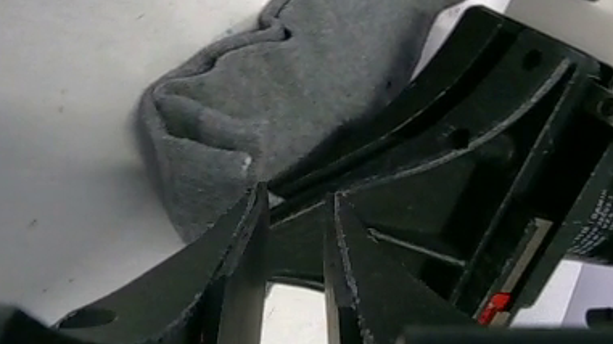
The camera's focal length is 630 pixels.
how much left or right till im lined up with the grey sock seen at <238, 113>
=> 0.018 meters left
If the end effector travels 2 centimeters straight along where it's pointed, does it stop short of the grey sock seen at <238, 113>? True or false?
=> true
